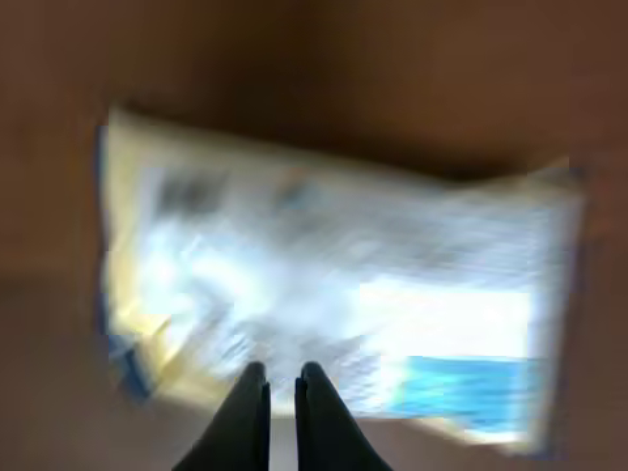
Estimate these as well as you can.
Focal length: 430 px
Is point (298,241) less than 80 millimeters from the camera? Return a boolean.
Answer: False
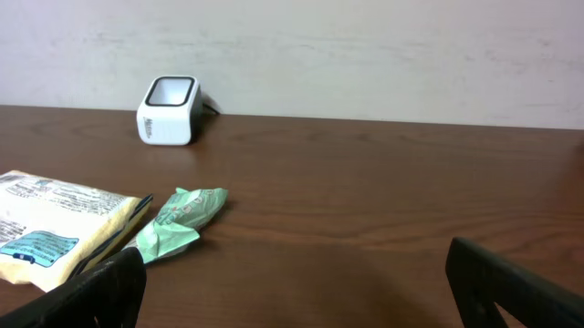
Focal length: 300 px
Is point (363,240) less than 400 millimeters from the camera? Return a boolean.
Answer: True
